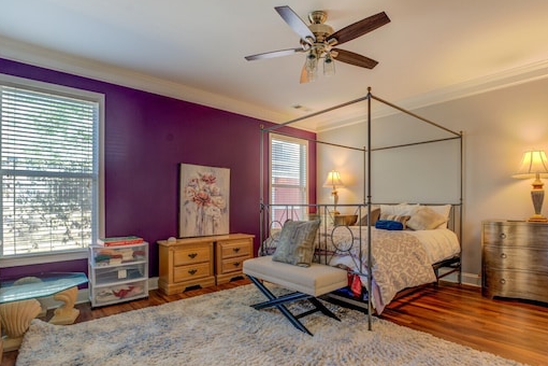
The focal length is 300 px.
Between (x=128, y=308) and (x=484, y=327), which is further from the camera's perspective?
(x=128, y=308)

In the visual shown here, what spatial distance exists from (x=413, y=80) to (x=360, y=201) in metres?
2.14

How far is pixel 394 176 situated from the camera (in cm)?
450

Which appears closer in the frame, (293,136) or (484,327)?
(484,327)

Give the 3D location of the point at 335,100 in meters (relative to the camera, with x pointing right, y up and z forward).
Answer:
(0.94, 1.23, 4.52)

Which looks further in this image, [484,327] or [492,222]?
[492,222]

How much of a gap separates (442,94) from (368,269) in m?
2.89

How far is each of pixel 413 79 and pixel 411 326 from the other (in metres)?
2.85

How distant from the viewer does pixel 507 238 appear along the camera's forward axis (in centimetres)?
303

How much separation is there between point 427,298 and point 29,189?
14.1ft

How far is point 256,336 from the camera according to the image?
2259 millimetres

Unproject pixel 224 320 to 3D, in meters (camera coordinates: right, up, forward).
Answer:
(-0.44, -1.22, 2.59)

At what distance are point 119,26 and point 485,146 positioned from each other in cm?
416

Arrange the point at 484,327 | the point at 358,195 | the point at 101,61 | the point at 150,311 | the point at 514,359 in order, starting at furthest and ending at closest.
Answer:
the point at 358,195 → the point at 101,61 → the point at 150,311 → the point at 484,327 → the point at 514,359

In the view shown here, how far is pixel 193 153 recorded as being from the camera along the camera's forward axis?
4.22 metres

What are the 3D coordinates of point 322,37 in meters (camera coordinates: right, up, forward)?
(0.38, 1.10, 2.33)

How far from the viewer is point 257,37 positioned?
9.26 feet

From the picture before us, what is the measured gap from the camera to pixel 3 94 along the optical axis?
3.02 m

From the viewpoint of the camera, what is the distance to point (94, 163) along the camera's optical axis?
3452 millimetres

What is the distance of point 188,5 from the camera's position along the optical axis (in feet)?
7.91

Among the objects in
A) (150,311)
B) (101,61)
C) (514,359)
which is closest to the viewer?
(514,359)

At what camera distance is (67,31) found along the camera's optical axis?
9.26ft

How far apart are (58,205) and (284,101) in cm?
315
